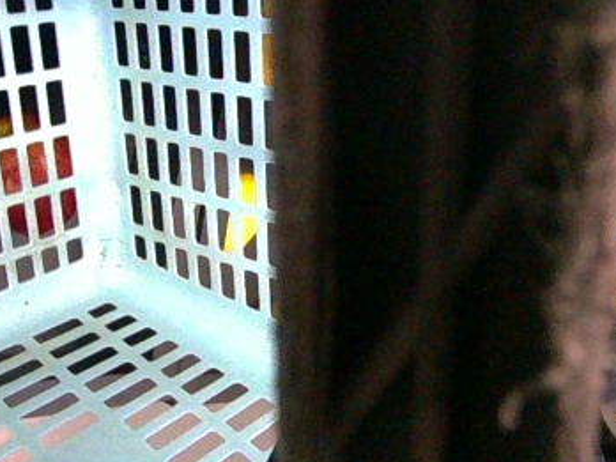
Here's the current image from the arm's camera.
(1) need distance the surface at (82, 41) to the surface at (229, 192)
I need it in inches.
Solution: 4.0 inches
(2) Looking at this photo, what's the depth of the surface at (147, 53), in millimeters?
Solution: 347 millimeters
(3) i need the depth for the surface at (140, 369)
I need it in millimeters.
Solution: 315 millimeters
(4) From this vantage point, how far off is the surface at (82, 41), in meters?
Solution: 0.327 meters
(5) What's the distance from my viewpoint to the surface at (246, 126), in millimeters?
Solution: 288 millimeters
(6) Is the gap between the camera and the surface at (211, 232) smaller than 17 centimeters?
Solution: No
